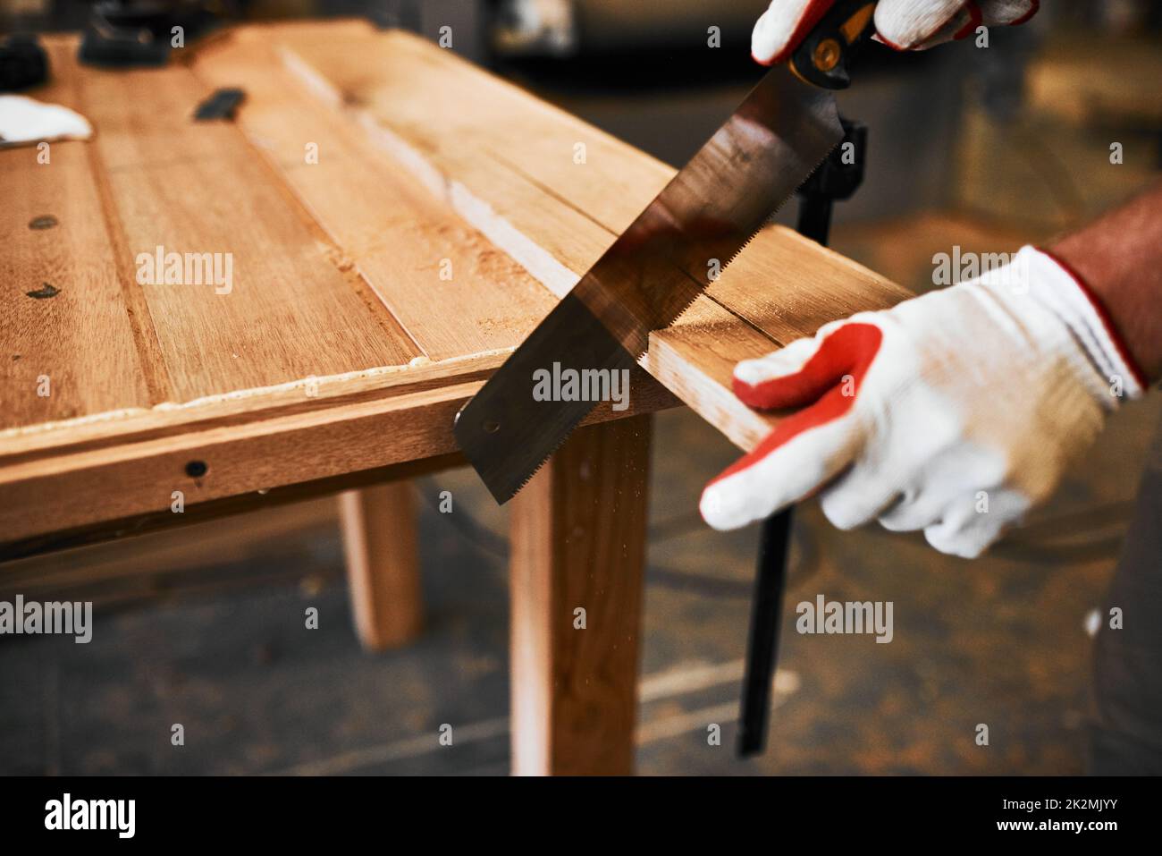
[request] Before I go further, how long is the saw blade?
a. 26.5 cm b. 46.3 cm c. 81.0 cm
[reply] a
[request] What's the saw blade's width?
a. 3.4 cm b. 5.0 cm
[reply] b
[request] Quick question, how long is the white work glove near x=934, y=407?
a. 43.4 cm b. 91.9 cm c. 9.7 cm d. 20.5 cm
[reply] d
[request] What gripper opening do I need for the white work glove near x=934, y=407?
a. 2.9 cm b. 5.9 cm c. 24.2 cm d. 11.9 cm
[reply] d
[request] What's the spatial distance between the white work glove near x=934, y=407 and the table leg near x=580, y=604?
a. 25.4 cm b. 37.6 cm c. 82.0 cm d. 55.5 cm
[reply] b
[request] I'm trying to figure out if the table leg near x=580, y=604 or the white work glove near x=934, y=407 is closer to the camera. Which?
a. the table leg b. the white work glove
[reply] b
